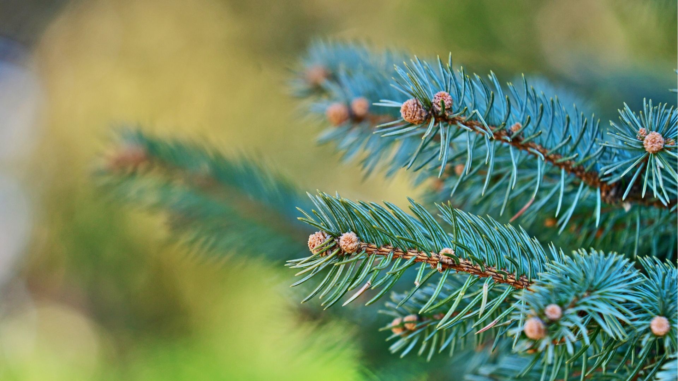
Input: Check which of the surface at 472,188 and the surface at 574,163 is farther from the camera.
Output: surface at 472,188
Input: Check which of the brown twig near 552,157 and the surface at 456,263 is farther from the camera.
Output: brown twig near 552,157
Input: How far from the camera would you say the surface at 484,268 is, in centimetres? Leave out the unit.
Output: 19.0
